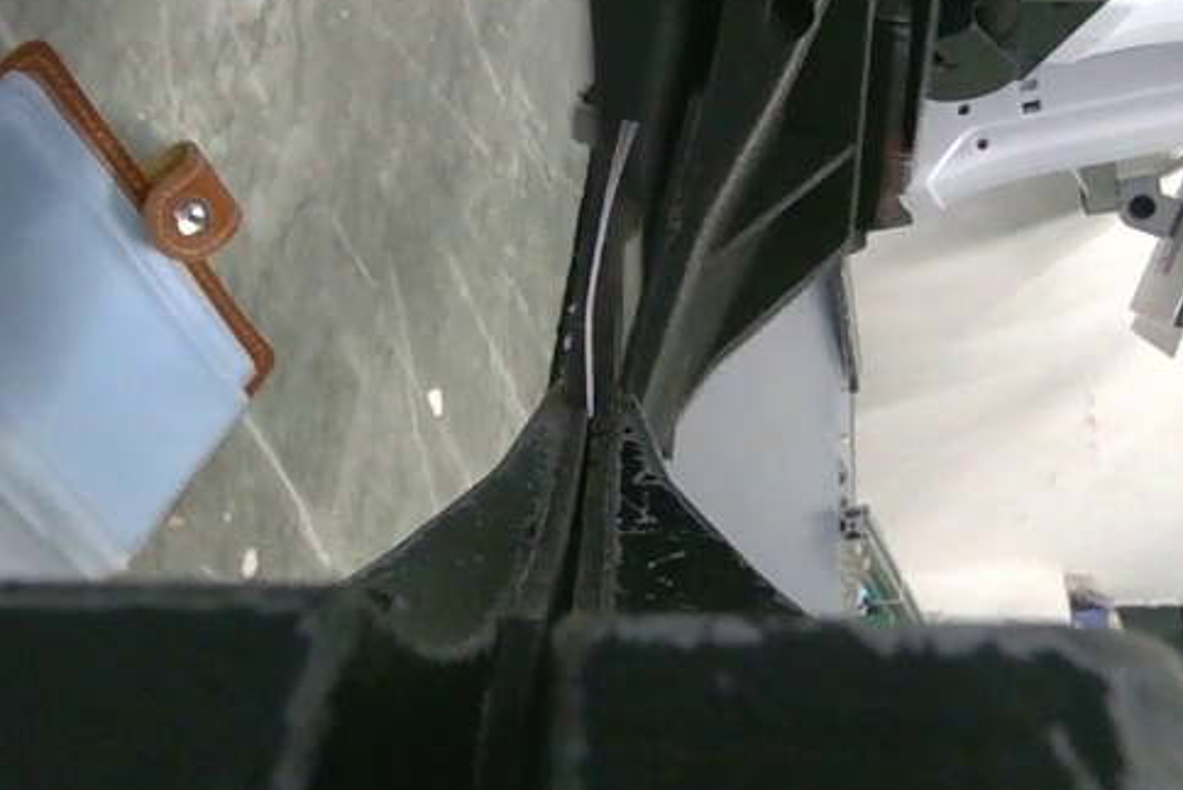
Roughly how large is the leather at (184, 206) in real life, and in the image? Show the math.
Real size ≈ 2.6 cm
Edges: (155, 167), (217, 249)
Size in pixels = √((217 - 155)² + (249 - 167)²) = 103 px
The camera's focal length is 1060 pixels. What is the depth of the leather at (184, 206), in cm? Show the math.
Distance from the camera = focal length · real size / size in pixels = 1060 · 2.6 / 103 = 26.8 cm
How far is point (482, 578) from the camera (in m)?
0.082
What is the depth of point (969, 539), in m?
1.986
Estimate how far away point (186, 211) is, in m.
0.259
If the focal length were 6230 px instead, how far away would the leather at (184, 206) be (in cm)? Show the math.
Distance from the camera = focal length · real size / size in pixels = 6230 · 2.6 / 103 = 157.3 cm
